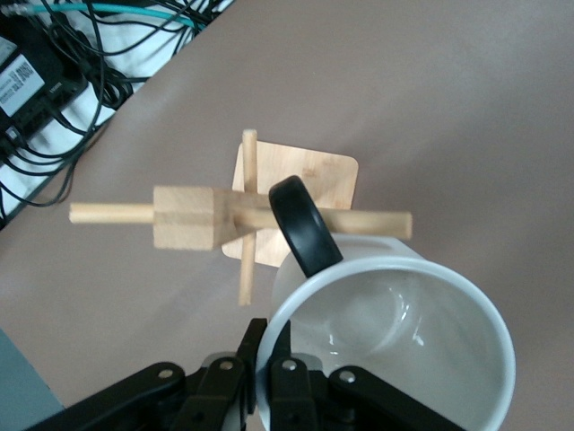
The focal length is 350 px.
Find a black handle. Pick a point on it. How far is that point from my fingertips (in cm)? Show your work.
Where the fingertips would meet: pixel (268, 350), depth: about 16.4 cm
Black handle: pixel (300, 220), depth: about 12.8 cm
Ahead = object depth - fingertip depth = 12.8 - 16.4 = -3.6 cm
Right of the fingertips: about 1.4 cm
Down from the fingertips: about -6.2 cm
Distance = sqrt(ahead^2 + right^2 + down^2) = sqrt((-3.6)^2 + 1.4^2 + (-6.2)^2) = 7.3 cm
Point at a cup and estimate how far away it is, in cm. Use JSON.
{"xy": [379, 309], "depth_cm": 21.0}
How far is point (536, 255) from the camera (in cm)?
43.7
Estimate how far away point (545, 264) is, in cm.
43.7
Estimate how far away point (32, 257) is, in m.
0.53
